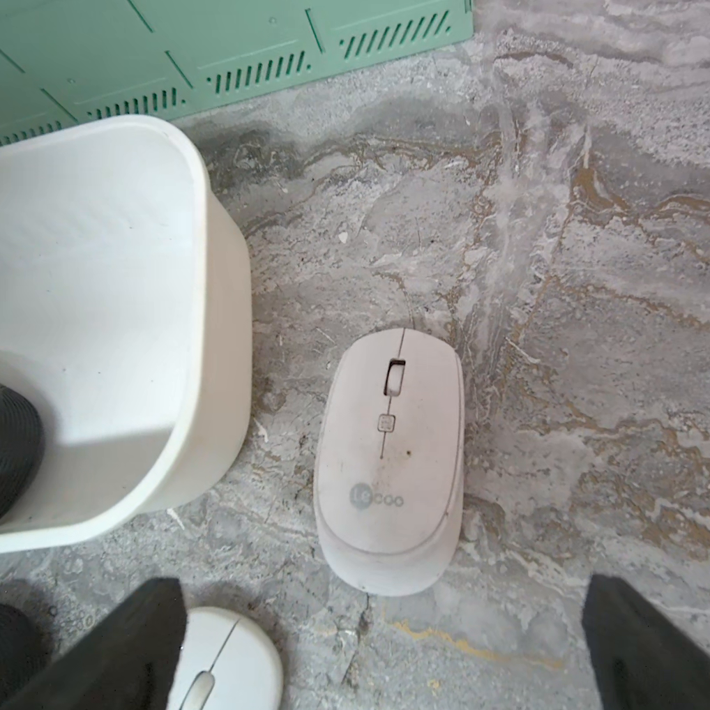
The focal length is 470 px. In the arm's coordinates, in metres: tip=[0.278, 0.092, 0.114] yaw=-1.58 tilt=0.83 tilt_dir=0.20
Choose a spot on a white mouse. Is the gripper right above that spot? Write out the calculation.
White mouse: at (388, 495)
Spot straight below the gripper: (443, 562)
Error right in the image ≈ -0.018 m
Error up in the image ≈ 0.022 m
Image right, in the arm's axes = (cos(yaw), sin(yaw)) = (cos(-1.58), sin(-1.58)) = (-0.009, -1.000)
Image up, in the arm's axes = (-sin(yaw), cos(yaw)) = (1.000, -0.009)
Move = error right · image right + error up · image up = -0.018 · (-0.009, -1.000) + 0.022 · (1.000, -0.009) = (0.022, 0.018) m
New position = tip + move = (0.278, 0.092) + (0.022, 0.018) = (0.300, 0.110) m
Distance to move = √(0.022² + 0.018²) = 0.028 m
Lined up (within 0.02 m)? 0.028 ≥ 0.02, so no
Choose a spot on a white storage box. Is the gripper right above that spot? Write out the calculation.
White storage box: at (49, 263)
Spot straight below the gripper: (443, 562)
Error right in the image ≈ -0.232 m
Error up in the image ≈ 0.148 m
Image right, in the arm's axes = (cos(yaw), sin(yaw)) = (cos(-1.58), sin(-1.58)) = (-0.009, -1.000)
Image up, in the arm's axes = (-sin(yaw), cos(yaw)) = (1.000, -0.009)
Move = error right · image right + error up · image up = -0.232 · (-0.009, -1.000) + 0.148 · (1.000, -0.009) = (0.150, 0.231) m
New position = tip + move = (0.278, 0.092) + (0.150, 0.231) = (0.428, 0.323) m
Distance to move = √(0.150² + 0.231²) = 0.275 m
Lined up (within 0.02 m)? 0.275 ≥ 0.02, so no
